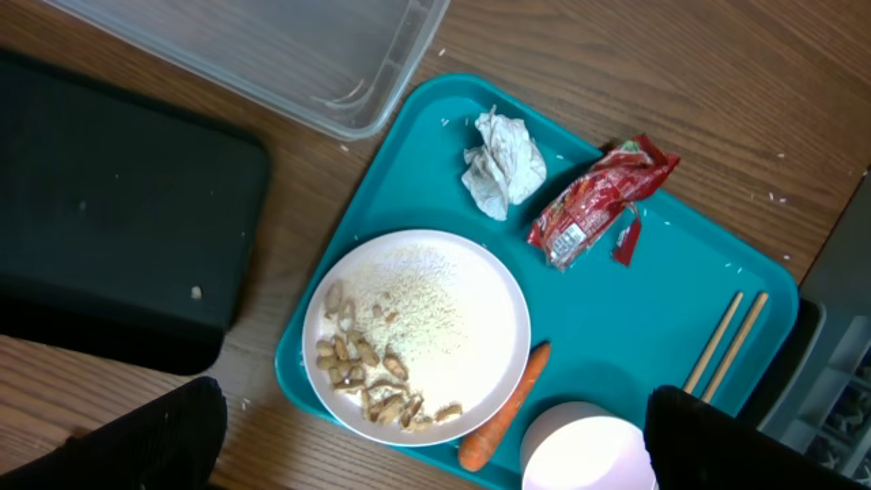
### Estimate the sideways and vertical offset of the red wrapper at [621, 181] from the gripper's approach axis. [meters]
right 0.148 m / down 0.037 m

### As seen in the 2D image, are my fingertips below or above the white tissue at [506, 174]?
below

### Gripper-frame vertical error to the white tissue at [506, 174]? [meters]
down 0.025 m

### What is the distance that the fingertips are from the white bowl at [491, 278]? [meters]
0.275 m

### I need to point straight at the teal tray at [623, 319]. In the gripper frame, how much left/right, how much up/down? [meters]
right 0.170 m / down 0.164 m

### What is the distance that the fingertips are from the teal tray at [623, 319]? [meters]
0.352 m

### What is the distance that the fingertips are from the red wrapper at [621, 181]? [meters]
0.311 m

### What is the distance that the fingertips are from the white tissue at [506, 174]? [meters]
0.253 m

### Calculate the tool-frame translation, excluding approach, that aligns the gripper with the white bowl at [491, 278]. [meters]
right 0.046 m / down 0.113 m

